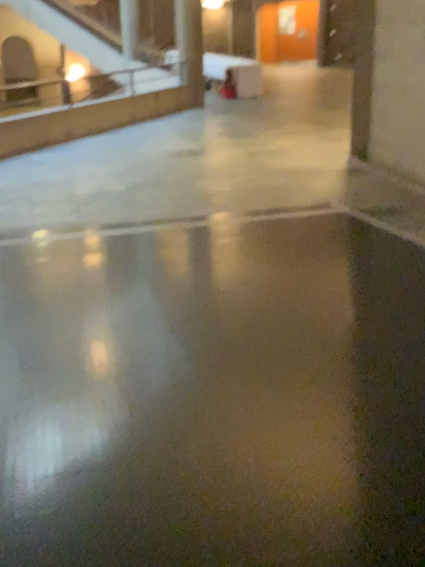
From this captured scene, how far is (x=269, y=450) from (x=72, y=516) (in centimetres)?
75

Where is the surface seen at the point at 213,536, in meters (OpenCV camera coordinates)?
(0.00, 0.77, 2.22)

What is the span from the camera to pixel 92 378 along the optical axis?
331 cm

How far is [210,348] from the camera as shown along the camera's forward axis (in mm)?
3563

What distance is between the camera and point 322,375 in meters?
3.24

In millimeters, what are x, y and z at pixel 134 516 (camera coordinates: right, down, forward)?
(-250, 746, 2328)

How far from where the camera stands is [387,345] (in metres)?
3.48

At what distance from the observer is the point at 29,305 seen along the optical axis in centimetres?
424

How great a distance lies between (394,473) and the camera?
250cm

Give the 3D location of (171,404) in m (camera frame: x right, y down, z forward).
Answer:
(-0.18, 0.51, 3.04)

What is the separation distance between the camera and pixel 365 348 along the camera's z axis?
3.47 meters

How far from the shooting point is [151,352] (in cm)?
357

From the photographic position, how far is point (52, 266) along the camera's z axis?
4858 millimetres
